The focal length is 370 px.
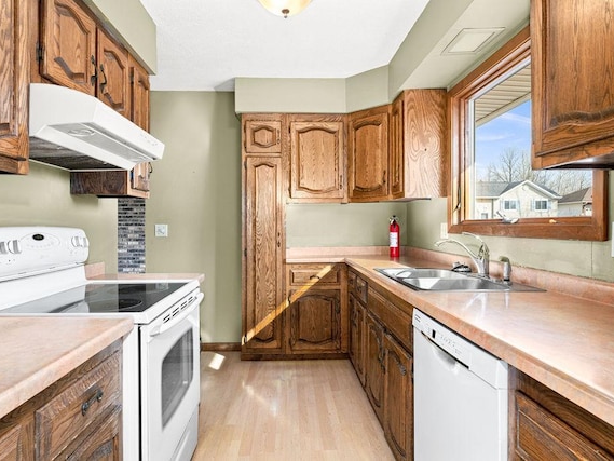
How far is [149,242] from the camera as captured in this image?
354 centimetres

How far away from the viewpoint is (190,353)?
1.87 metres

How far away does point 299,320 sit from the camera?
10.6 feet

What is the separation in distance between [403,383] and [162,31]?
8.30ft

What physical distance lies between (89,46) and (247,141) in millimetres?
1657

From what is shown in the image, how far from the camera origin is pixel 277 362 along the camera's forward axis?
321cm

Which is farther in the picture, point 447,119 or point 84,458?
point 447,119

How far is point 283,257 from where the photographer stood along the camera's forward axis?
10.6 ft

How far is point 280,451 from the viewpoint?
1953mm

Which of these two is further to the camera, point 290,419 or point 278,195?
point 278,195

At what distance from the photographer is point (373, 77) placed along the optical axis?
306cm

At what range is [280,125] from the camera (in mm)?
3254

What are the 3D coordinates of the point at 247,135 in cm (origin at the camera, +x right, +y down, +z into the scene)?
(-52, -83, 324)

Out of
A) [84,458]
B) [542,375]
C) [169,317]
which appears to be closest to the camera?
[542,375]

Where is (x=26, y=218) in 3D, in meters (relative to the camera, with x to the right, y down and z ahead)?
(-1.22, -0.05, 1.60)

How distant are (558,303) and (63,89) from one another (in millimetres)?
1858

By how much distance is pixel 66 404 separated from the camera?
0.89 m

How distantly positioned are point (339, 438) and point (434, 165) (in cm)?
189

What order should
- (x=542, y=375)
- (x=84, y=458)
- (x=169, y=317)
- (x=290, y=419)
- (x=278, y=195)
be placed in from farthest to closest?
(x=278, y=195), (x=290, y=419), (x=169, y=317), (x=84, y=458), (x=542, y=375)

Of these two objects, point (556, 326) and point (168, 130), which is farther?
point (168, 130)

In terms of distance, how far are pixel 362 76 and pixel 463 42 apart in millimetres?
1251

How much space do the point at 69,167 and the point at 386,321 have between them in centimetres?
184

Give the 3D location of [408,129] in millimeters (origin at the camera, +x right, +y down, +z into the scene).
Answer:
(736, -737, 2721)
